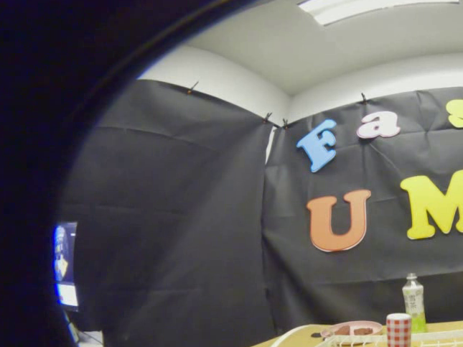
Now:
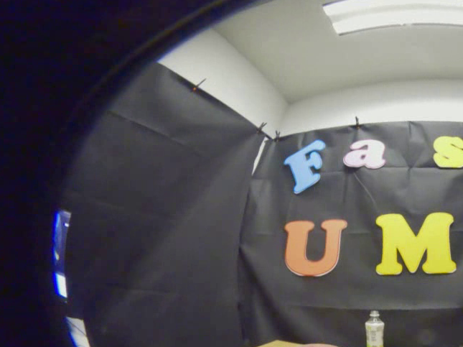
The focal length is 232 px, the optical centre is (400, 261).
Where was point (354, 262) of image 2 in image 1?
[383, 230]
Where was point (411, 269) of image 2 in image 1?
[445, 229]
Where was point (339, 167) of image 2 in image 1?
[354, 141]
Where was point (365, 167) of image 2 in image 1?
[381, 137]
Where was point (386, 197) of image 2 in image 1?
[407, 161]
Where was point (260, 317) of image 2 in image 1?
[291, 300]
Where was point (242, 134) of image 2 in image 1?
[249, 125]
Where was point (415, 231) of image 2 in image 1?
[444, 190]
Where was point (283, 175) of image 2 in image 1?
[298, 157]
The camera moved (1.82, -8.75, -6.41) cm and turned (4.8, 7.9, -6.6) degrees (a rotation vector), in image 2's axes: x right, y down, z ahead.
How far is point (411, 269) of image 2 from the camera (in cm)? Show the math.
In image 1: (445, 229)
Lens distortion: too large to triangulate
Depth by eye ≈ 99.4 cm
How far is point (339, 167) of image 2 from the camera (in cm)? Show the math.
In image 1: (354, 141)
Lens distortion: too large to triangulate
Depth by eye ≈ 111.2 cm
